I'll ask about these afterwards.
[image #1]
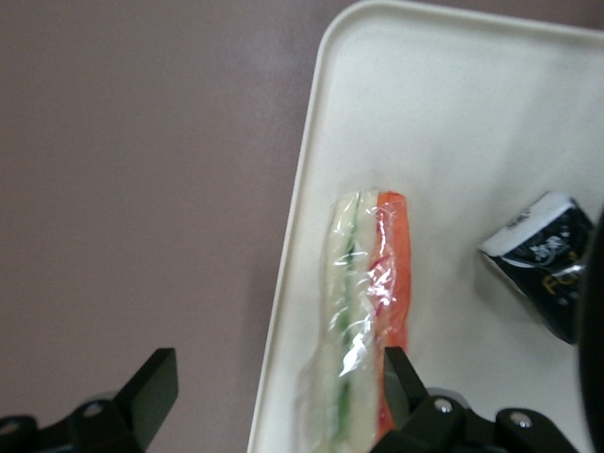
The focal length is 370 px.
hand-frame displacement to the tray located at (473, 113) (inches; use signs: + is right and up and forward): (4, 4, 3)
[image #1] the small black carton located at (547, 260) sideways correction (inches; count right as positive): 6
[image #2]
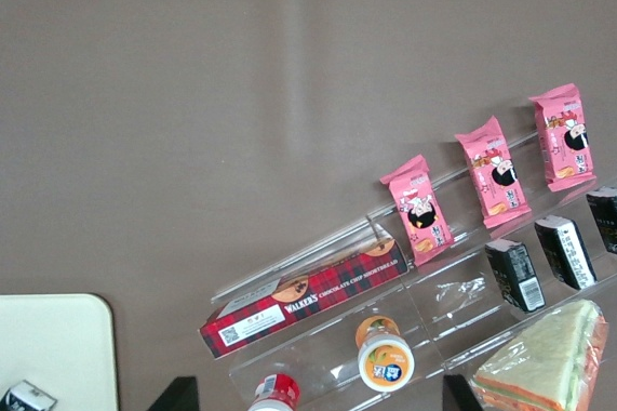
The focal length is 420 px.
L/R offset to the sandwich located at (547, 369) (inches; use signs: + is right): 7
